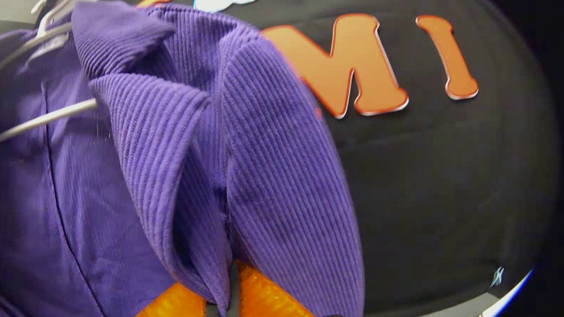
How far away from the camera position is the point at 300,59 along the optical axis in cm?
53.7

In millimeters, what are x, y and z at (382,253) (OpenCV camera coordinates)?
(334, 317, 603)

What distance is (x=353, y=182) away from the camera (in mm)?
581

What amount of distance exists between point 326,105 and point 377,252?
0.505 meters

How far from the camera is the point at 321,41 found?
20.71 inches

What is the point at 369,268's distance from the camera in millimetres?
602

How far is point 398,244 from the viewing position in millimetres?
595

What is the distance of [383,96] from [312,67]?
20.3 cm

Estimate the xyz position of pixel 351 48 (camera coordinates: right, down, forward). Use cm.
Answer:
(20.4, -32.3, 52.2)

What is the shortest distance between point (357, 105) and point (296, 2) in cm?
38.2

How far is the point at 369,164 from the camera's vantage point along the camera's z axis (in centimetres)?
56.9

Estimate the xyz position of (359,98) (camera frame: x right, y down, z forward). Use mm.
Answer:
(205, -169, 538)

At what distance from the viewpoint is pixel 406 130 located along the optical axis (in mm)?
544

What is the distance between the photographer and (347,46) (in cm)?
52.2

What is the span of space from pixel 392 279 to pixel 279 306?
743 mm

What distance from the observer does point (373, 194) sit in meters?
0.581

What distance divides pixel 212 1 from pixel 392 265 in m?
1.103

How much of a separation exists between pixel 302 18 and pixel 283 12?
0.196 feet
